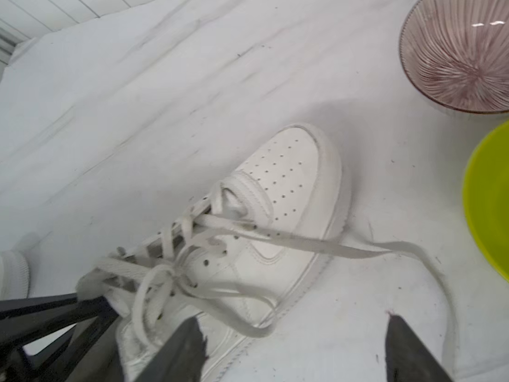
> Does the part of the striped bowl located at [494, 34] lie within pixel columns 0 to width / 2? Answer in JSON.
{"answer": "no"}
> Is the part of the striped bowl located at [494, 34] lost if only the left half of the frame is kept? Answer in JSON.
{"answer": "yes"}
